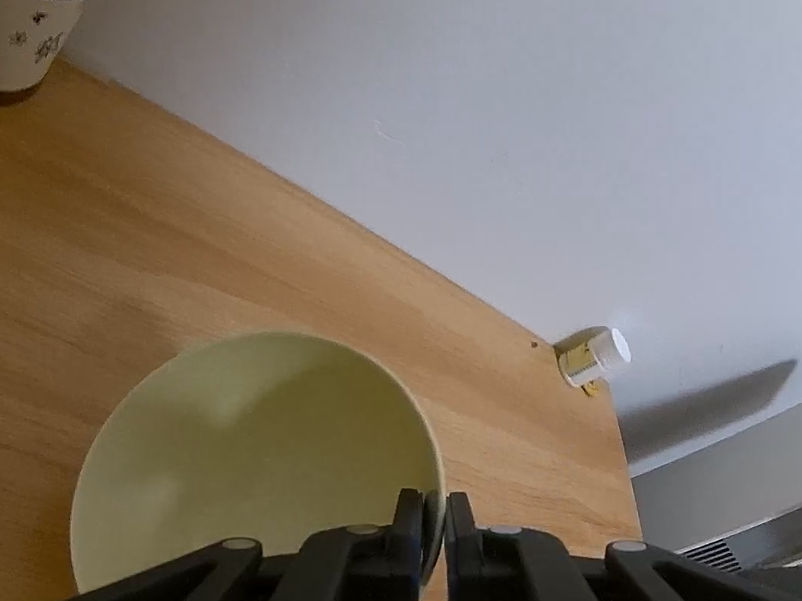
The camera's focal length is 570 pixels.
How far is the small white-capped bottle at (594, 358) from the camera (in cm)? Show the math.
Actual size ≈ 7.5 cm
Endpoints: (563, 374), (626, 342)
Size in the image = √((626 - 563)² + (374 - 342)²) = 71 px
Depth = focal length × actual size / size in the image = 570 × 7.5 / 71 = 60.2 cm
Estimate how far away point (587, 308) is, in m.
0.55
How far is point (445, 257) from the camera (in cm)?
47.7
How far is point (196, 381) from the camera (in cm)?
16.5
